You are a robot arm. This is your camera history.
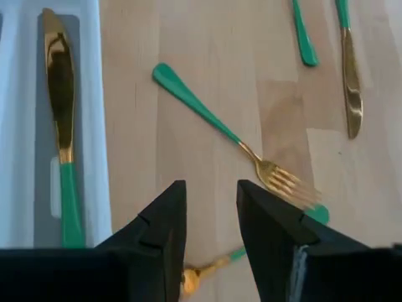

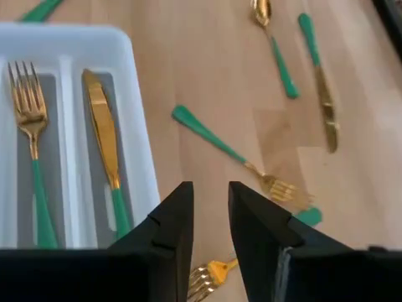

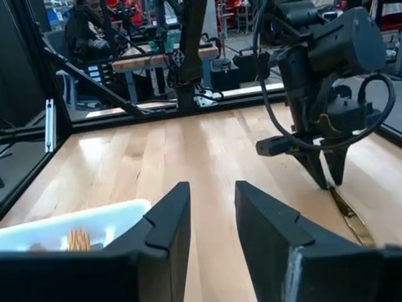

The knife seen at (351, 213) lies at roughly 372mm from the camera.
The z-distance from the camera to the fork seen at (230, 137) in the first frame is 237mm.
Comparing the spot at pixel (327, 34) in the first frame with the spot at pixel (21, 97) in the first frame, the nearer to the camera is the spot at pixel (21, 97) in the first frame.
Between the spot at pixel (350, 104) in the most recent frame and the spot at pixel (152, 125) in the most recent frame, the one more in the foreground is the spot at pixel (350, 104) in the most recent frame.
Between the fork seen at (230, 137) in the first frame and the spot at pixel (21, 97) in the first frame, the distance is 163mm.
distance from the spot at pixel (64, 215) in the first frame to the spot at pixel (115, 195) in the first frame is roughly 36mm
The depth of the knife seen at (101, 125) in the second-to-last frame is 260mm.
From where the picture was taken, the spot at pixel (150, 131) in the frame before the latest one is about 283mm away.
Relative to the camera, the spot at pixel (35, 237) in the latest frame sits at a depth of 349mm.
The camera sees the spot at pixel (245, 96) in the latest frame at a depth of 836mm.
